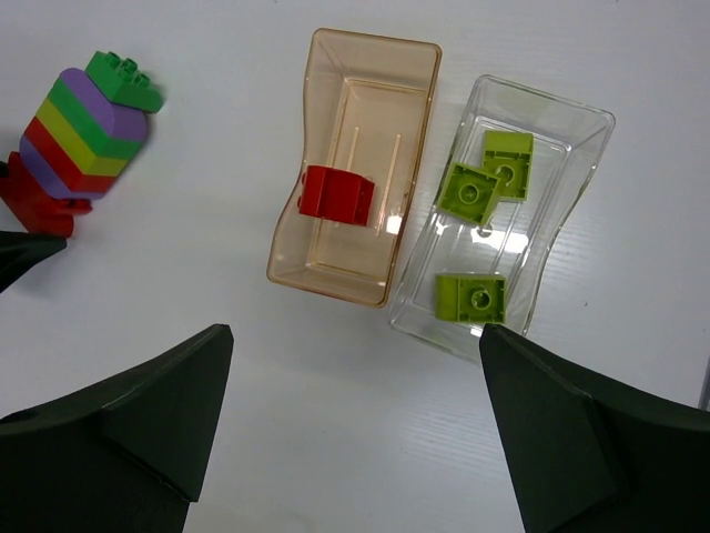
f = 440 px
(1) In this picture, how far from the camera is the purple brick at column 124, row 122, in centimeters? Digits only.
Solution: 32.7
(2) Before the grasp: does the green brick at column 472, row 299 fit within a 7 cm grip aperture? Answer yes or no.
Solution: Yes.
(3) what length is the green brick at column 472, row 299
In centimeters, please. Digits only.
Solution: 4.6
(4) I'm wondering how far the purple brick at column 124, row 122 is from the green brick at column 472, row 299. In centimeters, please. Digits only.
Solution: 28.8
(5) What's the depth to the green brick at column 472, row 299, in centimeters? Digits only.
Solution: 29.7
